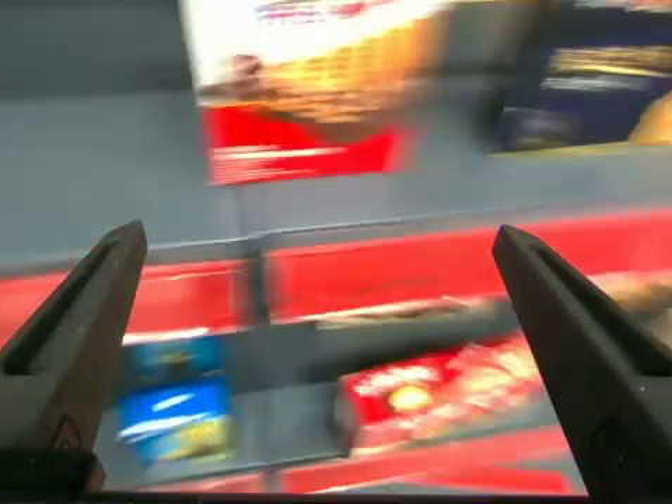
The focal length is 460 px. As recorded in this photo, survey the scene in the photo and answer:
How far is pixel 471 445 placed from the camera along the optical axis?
0.580 m

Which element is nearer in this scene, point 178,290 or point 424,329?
point 178,290

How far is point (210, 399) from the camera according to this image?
1.458 feet

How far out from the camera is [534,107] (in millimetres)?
257

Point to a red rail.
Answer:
(406, 273)

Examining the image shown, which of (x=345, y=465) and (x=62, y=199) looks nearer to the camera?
(x=62, y=199)

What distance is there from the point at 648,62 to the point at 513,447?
19.04 inches

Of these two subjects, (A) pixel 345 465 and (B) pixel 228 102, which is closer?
(B) pixel 228 102

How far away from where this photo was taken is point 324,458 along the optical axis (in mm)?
549

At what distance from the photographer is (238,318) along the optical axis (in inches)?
9.18

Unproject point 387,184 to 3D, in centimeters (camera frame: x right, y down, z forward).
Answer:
(2.7, -3.7, 25.6)

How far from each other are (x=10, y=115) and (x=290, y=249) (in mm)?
211

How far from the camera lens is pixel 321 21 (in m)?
0.190

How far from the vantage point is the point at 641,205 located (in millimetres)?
261

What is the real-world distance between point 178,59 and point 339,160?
0.551ft

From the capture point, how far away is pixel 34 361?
0.074m

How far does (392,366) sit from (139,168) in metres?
0.359

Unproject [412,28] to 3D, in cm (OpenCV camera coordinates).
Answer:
(3.2, -9.7, 20.1)
